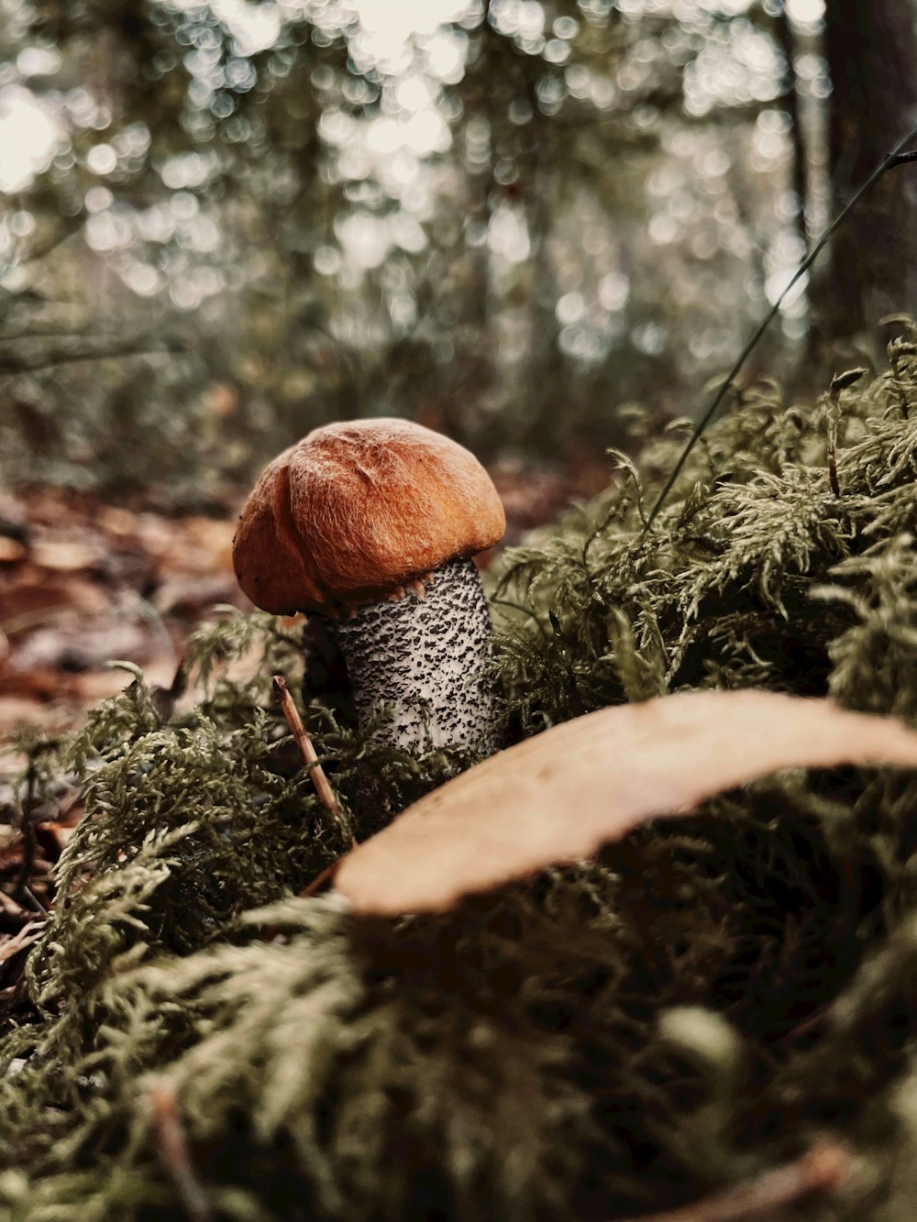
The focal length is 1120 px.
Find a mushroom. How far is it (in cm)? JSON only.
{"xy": [384, 571], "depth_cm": 25.3}
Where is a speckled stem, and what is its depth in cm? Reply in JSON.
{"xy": [425, 665], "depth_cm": 27.4}
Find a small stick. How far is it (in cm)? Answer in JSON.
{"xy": [308, 752], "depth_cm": 24.9}
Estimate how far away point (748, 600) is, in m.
0.25
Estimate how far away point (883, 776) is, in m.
0.18
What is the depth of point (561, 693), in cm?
26.7
